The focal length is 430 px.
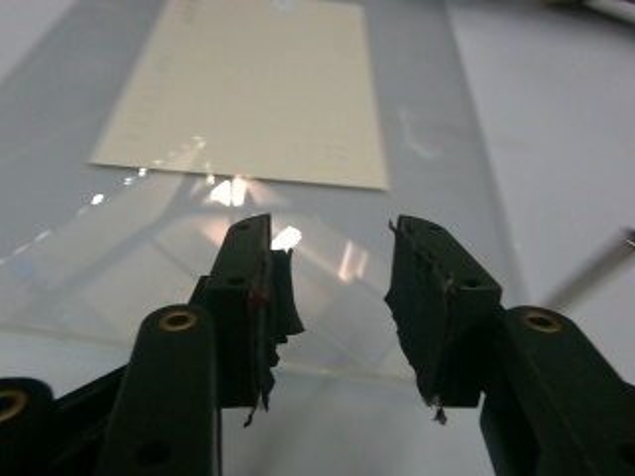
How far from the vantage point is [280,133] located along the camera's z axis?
8.48 inches

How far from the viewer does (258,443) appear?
126 millimetres

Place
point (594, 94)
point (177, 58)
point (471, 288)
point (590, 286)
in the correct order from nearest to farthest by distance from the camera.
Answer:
point (471, 288), point (590, 286), point (177, 58), point (594, 94)

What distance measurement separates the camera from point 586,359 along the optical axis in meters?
0.06

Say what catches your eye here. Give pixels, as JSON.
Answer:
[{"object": "clear plastic sheet", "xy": [22, 217]}]

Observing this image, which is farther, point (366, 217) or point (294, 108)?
point (294, 108)

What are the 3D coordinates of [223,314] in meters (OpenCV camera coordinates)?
(-0.016, 0.013, 0.074)

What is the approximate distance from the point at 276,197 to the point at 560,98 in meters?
0.20

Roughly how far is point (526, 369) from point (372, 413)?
83 mm

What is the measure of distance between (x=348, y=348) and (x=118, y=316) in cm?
8.0

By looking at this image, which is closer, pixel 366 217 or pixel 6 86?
pixel 366 217

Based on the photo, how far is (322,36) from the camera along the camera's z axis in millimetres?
285

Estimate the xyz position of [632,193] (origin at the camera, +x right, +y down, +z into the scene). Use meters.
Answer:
(0.160, -0.023, 0.227)

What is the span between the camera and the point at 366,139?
22.3cm

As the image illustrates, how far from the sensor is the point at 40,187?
0.17 m

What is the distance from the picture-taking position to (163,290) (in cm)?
15.1

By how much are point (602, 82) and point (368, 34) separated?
160mm

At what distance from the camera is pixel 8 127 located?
0.19m
